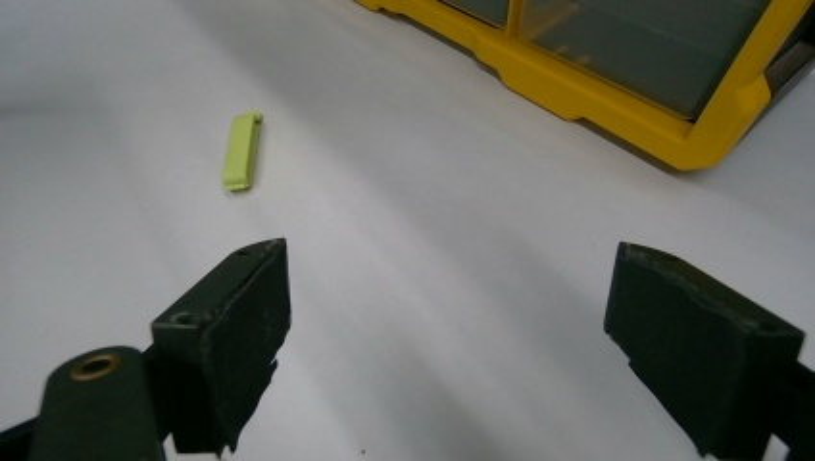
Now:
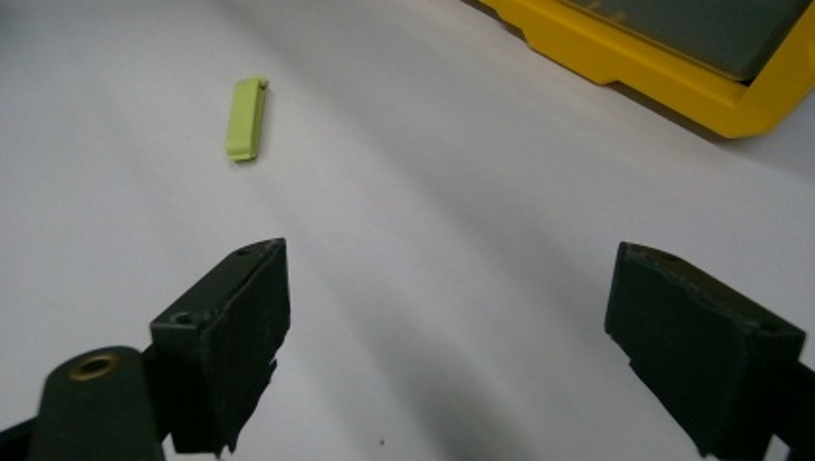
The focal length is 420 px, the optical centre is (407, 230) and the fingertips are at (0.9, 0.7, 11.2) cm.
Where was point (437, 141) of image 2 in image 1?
[420, 173]
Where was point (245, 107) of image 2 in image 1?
[241, 141]
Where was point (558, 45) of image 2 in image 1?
[529, 84]
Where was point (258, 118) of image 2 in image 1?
[253, 150]
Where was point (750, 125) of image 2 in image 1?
[699, 159]
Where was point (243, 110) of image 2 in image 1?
[239, 143]
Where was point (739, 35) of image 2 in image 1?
[683, 79]
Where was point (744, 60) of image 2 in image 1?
[690, 101]
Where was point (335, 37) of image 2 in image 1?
[326, 75]
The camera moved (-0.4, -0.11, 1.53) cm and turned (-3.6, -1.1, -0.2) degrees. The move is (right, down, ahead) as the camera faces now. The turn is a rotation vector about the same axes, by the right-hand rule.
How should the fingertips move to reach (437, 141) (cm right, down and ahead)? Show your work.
In image 1: (420, 173)
Lens distortion: small
Corrected for the turn = (420, 173) rotated by (3.6, 1.1, 0.2) degrees = (429, 146)
Parallax in x = 429 - 437 = -8 px, too small to triangulate
Depth ≈ 21.2 cm
Right of the camera = (x - centre x) · depth / focal length = (437 - 407) · 21.2 / 420 = 1.5 cm
Down from the camera = (y - centre y) · depth / focal length = (141 - 230) · 21.2 / 420 = -4.5 cm
Offset = (right, down, depth) - fingertips = (1.5, -4.5, 21.2) - (0.9, 0.7, 11.2) = (0.6, -5.2, 10.0) cm
If I closed now, would that point be between the fingertips? no
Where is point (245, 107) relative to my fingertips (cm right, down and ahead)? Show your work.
In image 1: (241, 141)
Lens distortion: small
Corrected for the turn = (241, 141) rotated by (3.6, 1.1, 0.2) degrees = (248, 113)
Parallax in y = 113 - 107 = 6 px, too small to triangulate
Depth ≈ 22.5 cm
Right of the camera = (x - centre x) · depth / focal length = (245 - 407) · 22.5 / 420 = -8.7 cm
Down from the camera = (y - centre y) · depth / focal length = (107 - 230) · 22.5 / 420 = -6.6 cm
Offset = (right, down, depth) - fingertips = (-8.7, -6.6, 22.5) - (0.9, 0.7, 11.2) = (-9.6, -7.3, 11.3) cm
If I closed now, would that point be between the fingertips? no
